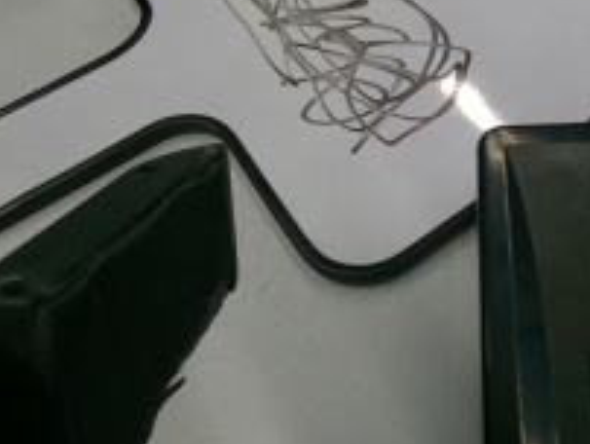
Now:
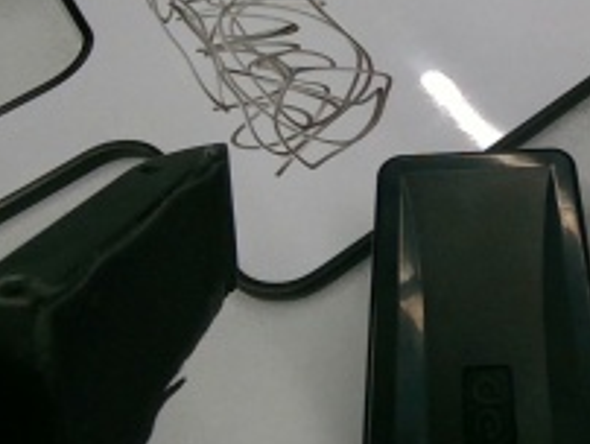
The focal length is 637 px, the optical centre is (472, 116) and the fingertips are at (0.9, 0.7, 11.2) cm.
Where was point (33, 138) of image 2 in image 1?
[93, 112]
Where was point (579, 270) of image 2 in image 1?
out of view
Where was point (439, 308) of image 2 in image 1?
[557, 291]
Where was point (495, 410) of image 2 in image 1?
out of view
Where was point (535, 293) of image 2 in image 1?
out of view
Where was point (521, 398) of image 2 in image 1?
out of view
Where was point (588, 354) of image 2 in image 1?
out of view
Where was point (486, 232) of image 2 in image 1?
out of view
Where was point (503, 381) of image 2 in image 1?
out of view
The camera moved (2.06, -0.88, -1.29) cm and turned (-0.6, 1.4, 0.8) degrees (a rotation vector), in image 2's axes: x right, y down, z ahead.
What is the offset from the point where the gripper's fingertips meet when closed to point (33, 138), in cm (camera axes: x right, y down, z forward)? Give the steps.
Same point in image 1: (93, 112)
Lens distortion: small
With the camera's turn undone = (93, 112) rotated by (0.6, -1.4, -0.8) degrees = (72, 111)
Shift in x = 72 - 33 = 39 px
Pixels from centre = 72 - 472 = -400 px
Depth = (focal length * move right - pixels from centre * move ahead) / shift = (637 * 2.06 - (-400) * (-1.29)) / 39 = (1312.22 - 516) / 39 = 796.22 / 39 = 20.4 cm
Right of the camera = (x - centre x) * depth / focal length = (33 - 472) * 20.4 / 637 = -14.1 cm
Down from the camera = (y - centre y) * depth / focal length = (138 - 116) * 20.4 / 637 = 0.7 cm
From the fingertips = (right, down, depth) - fingertips = (-14.1, 0.7, 20.4) - (0.9, 0.7, 11.2) = (-15.0, 0.0, 9.2) cm
If I closed now, would that point be between the fingertips? no
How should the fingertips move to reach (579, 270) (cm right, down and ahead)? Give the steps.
Same point in image 1: out of view, so can't triangulate
Depth: about 13.7 cm
Right of the camera = (x - centre x) * depth / focal length = (579 - 472) * 13.7 / 637 = 2.3 cm
Down from the camera = (y - centre y) * depth / focal length = (270 - 116) * 13.7 / 637 = 3.3 cm
From the fingertips = (right, down, depth) - fingertips = (2.3, 3.3, 13.7) - (0.9, 0.7, 11.2) = (1.4, 2.6, 2.5) cm
If I closed now, would that point be between the fingertips? no
